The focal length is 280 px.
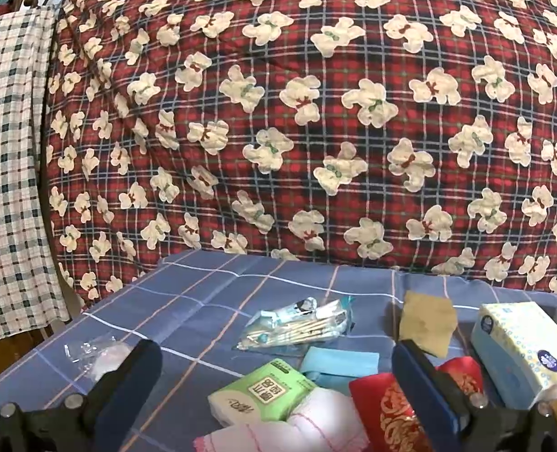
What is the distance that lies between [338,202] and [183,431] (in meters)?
0.347

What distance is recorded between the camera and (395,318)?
284 mm

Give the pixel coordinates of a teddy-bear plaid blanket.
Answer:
(329, 112)

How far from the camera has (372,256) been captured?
42.0 cm

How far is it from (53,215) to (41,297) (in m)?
0.241

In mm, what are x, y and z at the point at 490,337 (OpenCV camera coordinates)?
(210, 100, 195)

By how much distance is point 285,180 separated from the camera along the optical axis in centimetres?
41.2

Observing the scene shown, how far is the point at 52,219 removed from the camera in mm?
574

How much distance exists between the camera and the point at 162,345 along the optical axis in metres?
0.243

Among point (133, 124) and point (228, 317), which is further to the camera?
point (133, 124)

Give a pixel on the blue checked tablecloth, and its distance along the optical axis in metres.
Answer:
[202,311], 0.308 metres

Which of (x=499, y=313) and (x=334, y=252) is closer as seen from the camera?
(x=499, y=313)

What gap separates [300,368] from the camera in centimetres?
21.9

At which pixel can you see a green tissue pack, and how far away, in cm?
(261,390), 16.6 cm

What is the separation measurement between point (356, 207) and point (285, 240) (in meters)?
0.134

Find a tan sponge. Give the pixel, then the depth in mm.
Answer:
(426, 322), 220 mm

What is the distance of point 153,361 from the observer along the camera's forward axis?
0.089 meters

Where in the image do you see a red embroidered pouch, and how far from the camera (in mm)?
(402, 415), 103 mm

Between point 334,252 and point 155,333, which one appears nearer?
point 155,333

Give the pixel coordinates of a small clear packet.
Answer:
(96,354)

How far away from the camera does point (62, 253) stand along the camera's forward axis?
58.8 centimetres

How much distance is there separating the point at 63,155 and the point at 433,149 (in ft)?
2.660

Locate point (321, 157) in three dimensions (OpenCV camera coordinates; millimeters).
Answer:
(62, -101, 391)
